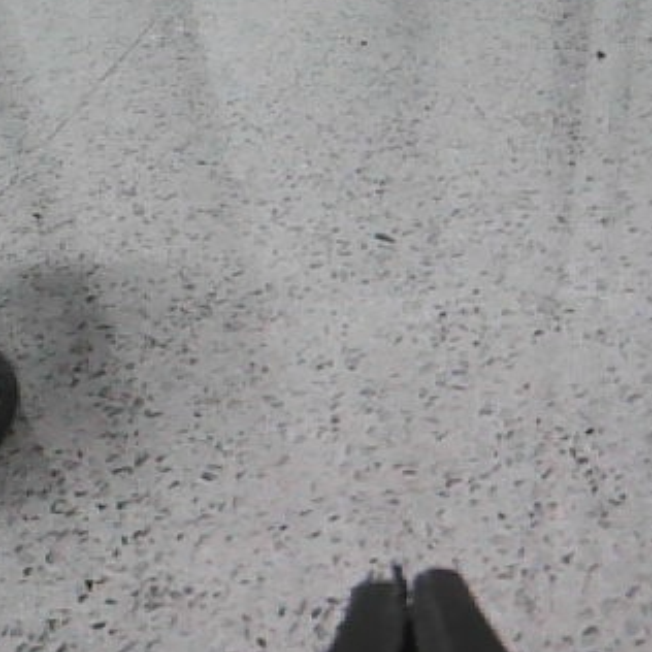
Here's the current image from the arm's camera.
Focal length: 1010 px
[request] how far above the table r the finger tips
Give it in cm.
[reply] About 3.4 cm.
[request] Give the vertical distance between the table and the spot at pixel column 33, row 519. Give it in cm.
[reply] About 0.0 cm.
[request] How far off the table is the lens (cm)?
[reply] About 13.1 cm.
